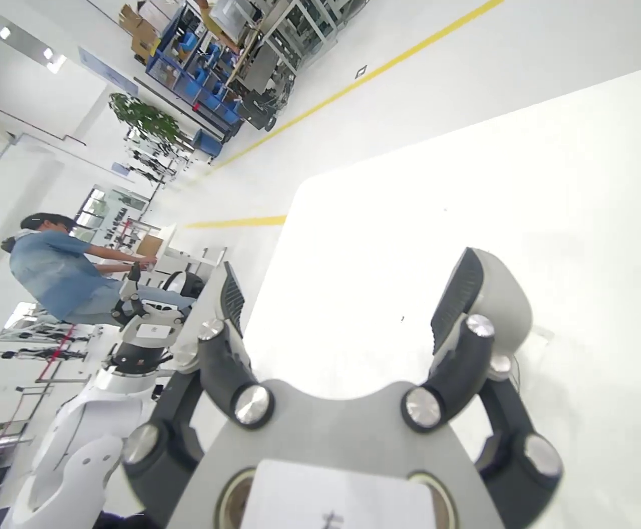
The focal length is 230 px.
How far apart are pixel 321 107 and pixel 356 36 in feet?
3.17

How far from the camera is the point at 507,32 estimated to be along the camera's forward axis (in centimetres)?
129.2

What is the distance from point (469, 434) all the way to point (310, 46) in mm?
4705

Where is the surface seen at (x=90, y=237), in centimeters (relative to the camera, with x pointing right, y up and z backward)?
(-522.5, 20.4, -469.0)

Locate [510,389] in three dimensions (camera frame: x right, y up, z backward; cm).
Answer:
(5.5, -4.6, -7.2)

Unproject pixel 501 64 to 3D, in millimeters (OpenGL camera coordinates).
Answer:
(894, 1016, -1241)

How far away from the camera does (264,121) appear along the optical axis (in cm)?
344.1

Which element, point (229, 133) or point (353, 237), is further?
point (229, 133)

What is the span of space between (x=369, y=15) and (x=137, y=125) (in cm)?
447.7

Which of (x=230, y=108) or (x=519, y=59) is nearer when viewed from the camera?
(x=519, y=59)

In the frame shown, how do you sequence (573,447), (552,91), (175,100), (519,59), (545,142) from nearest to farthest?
(573,447), (545,142), (552,91), (519,59), (175,100)

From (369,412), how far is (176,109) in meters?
5.67

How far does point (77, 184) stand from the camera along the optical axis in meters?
4.60

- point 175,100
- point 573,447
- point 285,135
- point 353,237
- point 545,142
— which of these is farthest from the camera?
point 175,100

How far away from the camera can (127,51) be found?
11.344 ft

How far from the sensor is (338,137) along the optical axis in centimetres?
206.8

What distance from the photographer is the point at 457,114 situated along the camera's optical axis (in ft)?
4.27

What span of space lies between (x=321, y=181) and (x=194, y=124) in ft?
16.95

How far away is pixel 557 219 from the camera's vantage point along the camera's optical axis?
291mm

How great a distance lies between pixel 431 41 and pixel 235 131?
4.09 m

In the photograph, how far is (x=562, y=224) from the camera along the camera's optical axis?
0.29 metres

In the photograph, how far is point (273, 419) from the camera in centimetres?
5.6
